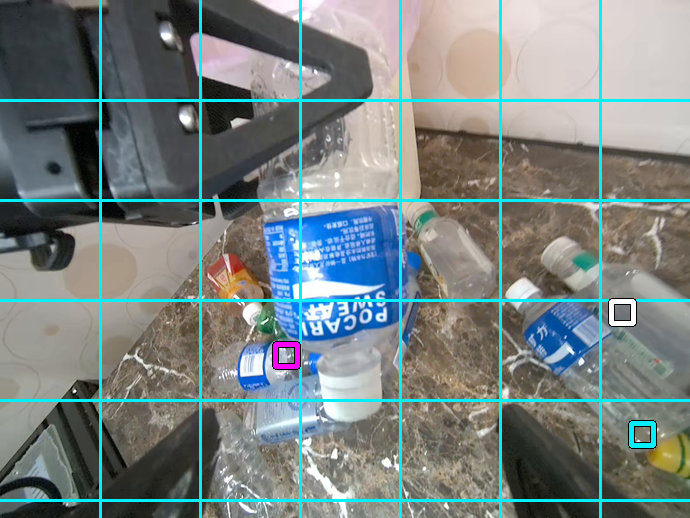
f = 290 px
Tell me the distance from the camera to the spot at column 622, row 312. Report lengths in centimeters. 26.4 cm.
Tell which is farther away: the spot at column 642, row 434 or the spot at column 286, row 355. Probably the spot at column 286, row 355.
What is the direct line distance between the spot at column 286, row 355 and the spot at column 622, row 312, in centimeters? They're about 36.4 cm apart.
